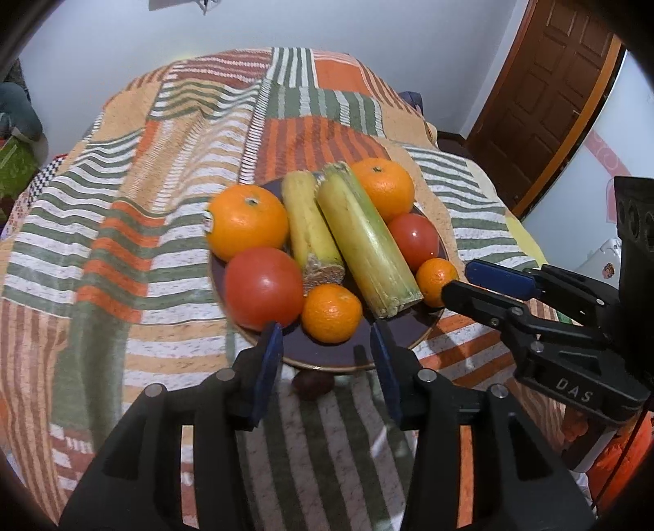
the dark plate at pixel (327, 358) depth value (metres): 0.145
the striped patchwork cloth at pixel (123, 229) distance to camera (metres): 0.167
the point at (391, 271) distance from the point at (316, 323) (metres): 0.056
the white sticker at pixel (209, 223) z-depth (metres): 0.151
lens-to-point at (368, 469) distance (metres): 0.109
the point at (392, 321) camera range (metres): 0.173
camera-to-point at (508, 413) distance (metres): 0.050
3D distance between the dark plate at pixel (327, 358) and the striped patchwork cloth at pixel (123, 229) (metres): 0.203
